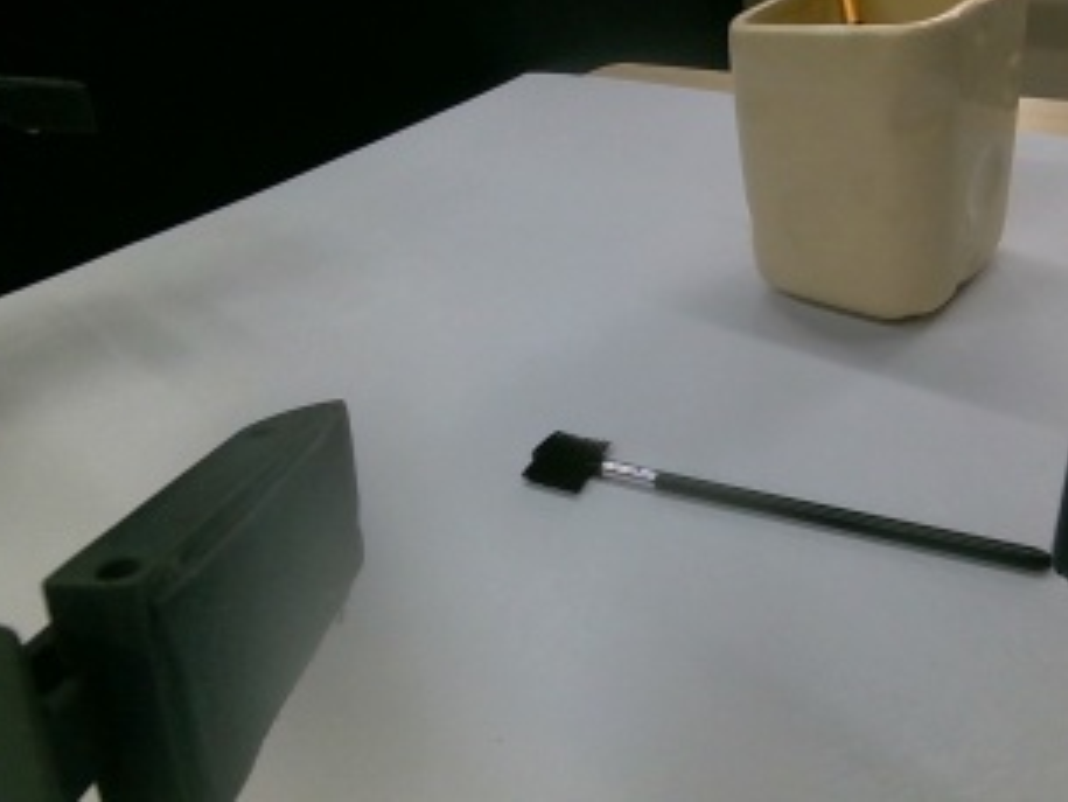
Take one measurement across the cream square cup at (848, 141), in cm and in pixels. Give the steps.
Physical size ≈ 9.8 cm
Opposite edges: (740, 141), (1013, 141)
Apparent size = 1013 − 740 = 273 px
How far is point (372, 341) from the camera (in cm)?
35.9
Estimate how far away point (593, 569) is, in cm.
22.6
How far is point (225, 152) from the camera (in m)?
0.795
